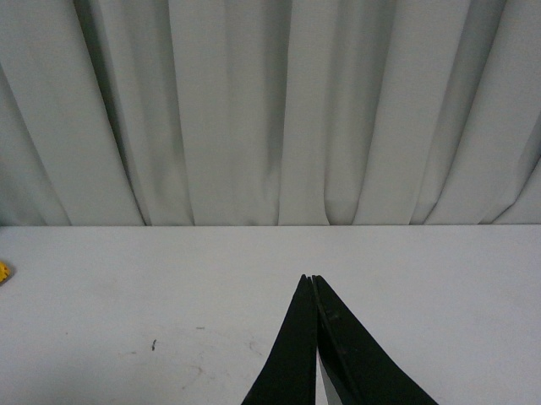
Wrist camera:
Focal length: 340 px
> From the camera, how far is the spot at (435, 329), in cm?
39.6 cm
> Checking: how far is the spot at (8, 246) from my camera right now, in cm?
53.0 cm
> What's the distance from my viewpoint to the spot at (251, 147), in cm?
47.8 cm
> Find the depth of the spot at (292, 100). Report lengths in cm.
42.4 cm
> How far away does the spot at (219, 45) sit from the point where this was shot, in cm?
39.1 cm
